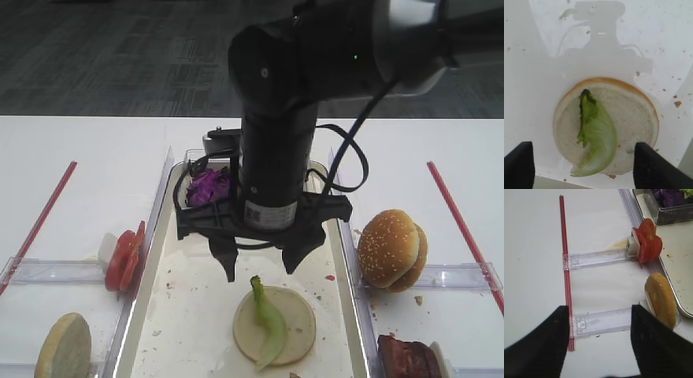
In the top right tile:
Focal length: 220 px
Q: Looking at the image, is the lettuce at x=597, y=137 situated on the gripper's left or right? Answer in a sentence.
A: To grasp the lettuce at x=597, y=137, the jaws have to slide right.
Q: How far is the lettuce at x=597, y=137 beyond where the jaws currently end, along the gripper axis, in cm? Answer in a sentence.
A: In the gripper's forward direction, the gap from the tips to the lettuce at x=597, y=137 measures 6.5 centimetres.
